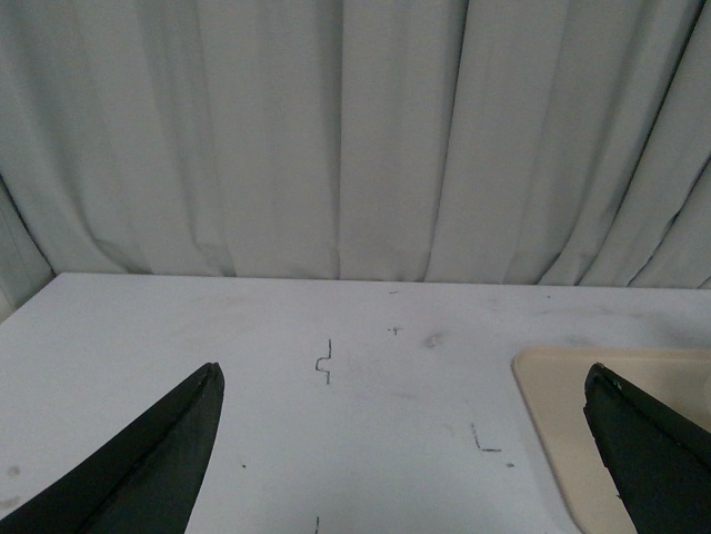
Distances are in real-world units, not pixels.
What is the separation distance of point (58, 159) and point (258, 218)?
0.779ft

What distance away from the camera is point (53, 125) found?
0.49 metres

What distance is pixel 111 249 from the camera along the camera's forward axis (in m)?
0.60

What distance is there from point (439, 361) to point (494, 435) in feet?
0.34

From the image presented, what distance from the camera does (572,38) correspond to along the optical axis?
0.43m

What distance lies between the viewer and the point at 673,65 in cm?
44.1

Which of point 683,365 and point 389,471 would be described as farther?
point 683,365

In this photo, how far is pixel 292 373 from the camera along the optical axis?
18.31 inches

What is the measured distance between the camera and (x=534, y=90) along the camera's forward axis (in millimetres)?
447

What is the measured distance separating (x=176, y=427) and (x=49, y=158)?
21.86 inches

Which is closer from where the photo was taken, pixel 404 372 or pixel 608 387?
pixel 608 387

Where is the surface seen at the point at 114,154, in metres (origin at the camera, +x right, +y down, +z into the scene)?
(-0.272, -0.135, 0.497)

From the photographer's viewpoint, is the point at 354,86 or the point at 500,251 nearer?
the point at 354,86

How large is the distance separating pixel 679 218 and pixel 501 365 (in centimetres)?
30.0

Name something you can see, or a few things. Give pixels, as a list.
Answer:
- plate (556, 389)

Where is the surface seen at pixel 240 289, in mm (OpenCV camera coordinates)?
(-154, 22, 596)

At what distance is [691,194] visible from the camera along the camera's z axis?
0.52 metres

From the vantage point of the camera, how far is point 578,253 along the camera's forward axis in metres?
0.58
